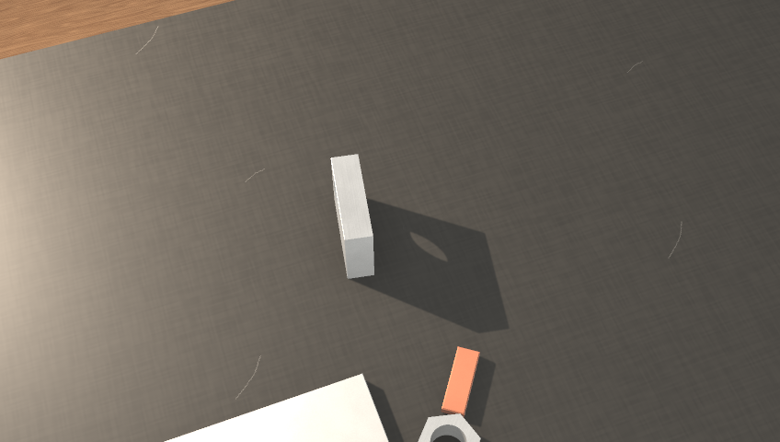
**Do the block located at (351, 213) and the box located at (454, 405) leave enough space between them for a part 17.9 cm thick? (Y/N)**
N.

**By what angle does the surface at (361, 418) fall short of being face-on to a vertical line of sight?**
Around 0 deg.

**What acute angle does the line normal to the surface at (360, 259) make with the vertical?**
Around 90 deg.

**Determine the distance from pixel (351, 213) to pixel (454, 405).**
Around 15.8 cm.

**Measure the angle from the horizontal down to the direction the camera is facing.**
Around 58 deg.

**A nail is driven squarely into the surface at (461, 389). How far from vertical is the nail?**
Around 0 deg.

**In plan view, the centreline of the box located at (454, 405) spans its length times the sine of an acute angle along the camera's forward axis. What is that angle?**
Around 74 deg.

